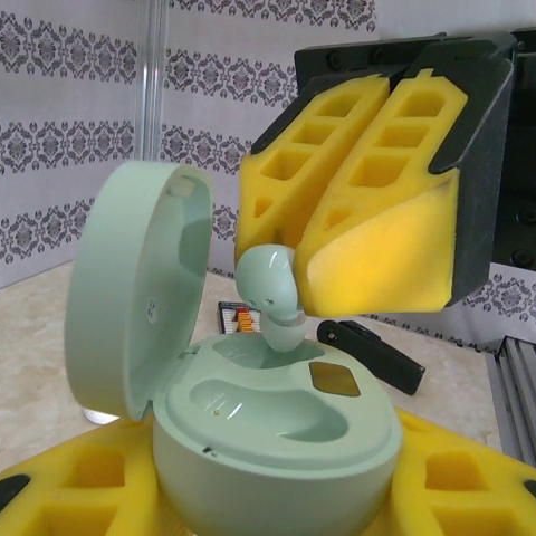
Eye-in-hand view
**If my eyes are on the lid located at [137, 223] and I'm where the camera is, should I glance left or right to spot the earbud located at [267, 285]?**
right

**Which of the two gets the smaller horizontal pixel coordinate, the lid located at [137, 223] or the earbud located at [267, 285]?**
the lid

